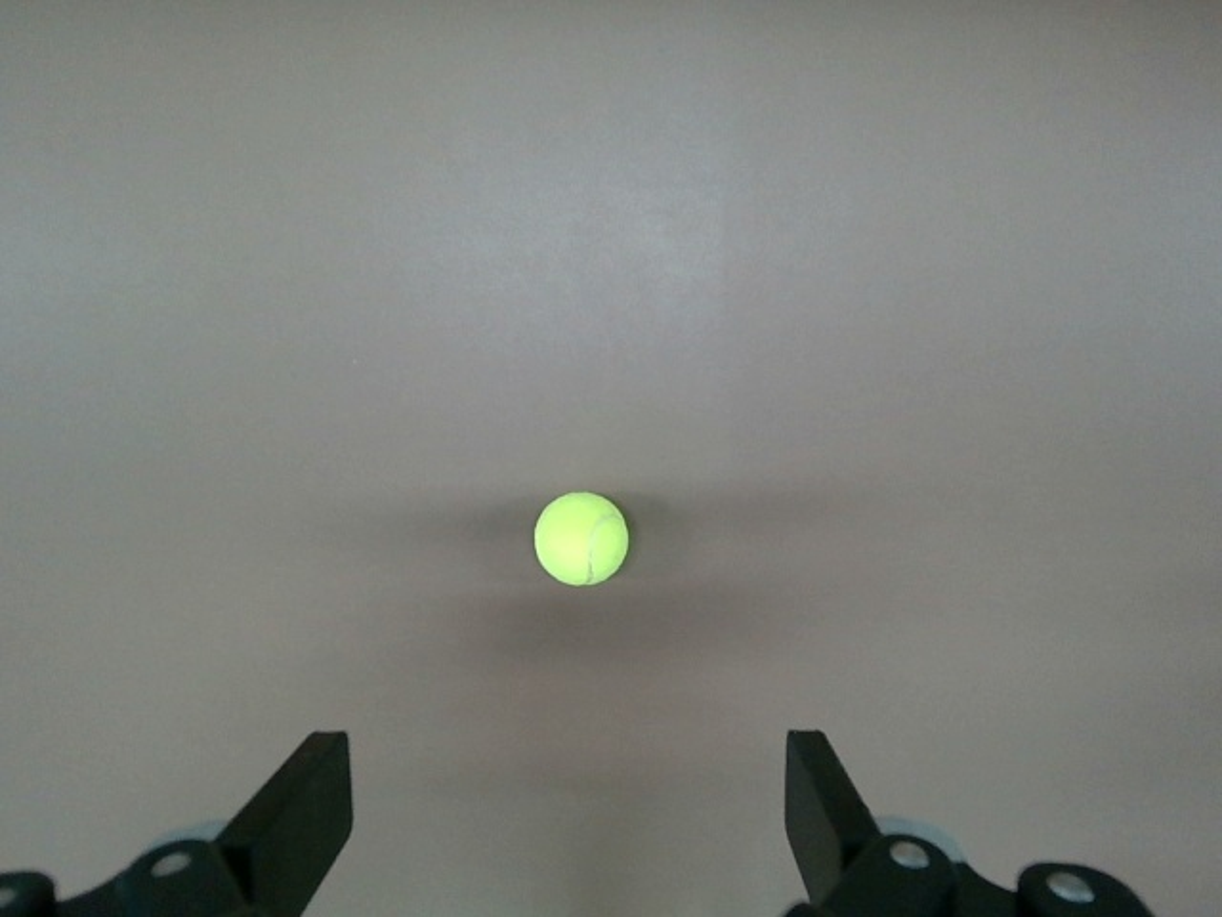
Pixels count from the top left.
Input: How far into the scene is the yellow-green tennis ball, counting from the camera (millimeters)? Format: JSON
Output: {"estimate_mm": 478}
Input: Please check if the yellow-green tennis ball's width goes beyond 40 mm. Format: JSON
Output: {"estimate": true}
